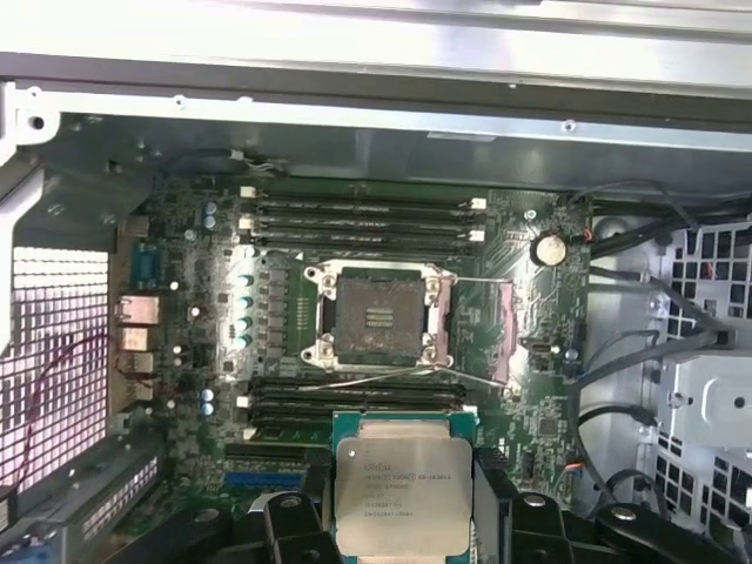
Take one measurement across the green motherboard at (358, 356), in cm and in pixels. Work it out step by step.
True size ≈ 29.3 cm
Endpoints: (157, 355), (581, 359)
Size in pixels = √((581 - 157)² + (359 - 355)²) = 424 px
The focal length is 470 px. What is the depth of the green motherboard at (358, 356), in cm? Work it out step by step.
Depth = focal length × true size / size in pixels = 470 × 29.3 / 424 = 32.5 cm
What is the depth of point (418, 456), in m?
0.14
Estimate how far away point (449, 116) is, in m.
0.17
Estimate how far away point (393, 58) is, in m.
0.34
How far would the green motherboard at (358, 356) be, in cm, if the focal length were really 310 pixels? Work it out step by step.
Depth = focal length × true size / size in pixels = 310 × 29.3 / 424 = 21.4 cm
